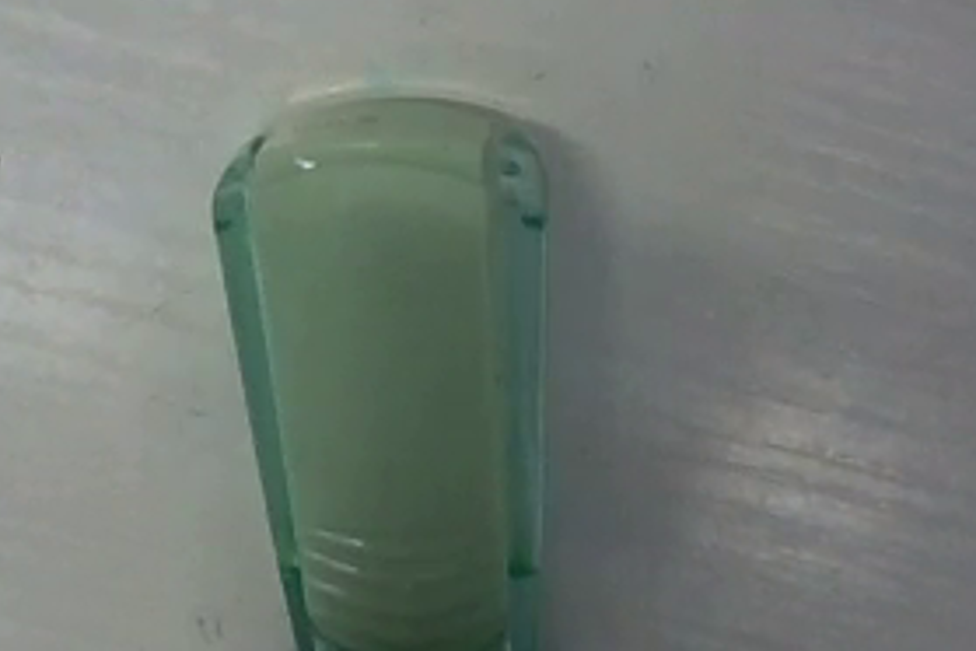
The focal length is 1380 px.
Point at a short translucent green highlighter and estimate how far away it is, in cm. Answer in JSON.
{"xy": [383, 229], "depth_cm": 11.0}
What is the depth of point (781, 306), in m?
0.125
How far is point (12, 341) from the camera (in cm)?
12.7
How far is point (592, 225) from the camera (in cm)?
12.1
